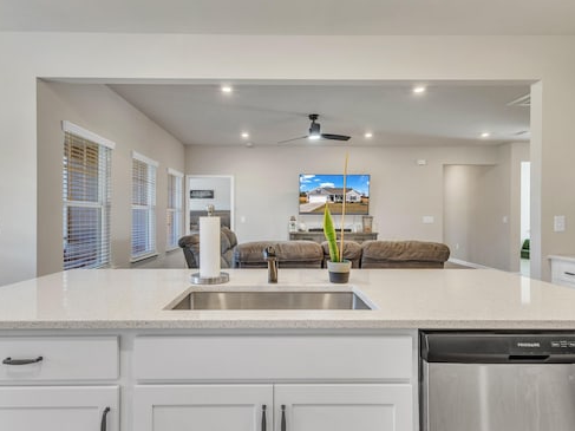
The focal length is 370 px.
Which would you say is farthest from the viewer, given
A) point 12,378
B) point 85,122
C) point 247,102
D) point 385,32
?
point 247,102

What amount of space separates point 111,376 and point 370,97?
3.83 meters

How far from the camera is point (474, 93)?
13.2 feet

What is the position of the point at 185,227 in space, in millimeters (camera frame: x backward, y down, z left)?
(-7054, 230, 1957)

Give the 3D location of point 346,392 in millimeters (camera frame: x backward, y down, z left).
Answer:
(-1122, 539, -178)

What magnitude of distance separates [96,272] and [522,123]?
5.72 metres

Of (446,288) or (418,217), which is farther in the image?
(418,217)

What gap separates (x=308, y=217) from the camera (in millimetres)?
7131

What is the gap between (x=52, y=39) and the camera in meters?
2.69

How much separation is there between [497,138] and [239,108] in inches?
179

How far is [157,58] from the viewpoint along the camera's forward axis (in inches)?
108

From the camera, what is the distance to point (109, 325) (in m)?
1.08

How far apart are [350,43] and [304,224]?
450 cm

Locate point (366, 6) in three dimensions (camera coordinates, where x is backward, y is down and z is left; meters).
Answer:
(-2.39, -1.33, -0.50)

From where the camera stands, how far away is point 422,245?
3.54m

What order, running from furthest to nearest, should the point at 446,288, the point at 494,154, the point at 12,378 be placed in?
the point at 494,154 → the point at 446,288 → the point at 12,378

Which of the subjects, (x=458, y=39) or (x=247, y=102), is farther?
(x=247, y=102)

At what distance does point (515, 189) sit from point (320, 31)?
18.2 feet

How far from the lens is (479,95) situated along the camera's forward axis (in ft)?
13.3

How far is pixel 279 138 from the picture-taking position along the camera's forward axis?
6.33 metres

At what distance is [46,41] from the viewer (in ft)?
8.80

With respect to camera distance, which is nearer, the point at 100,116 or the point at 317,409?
the point at 317,409

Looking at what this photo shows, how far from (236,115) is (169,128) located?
4.41ft
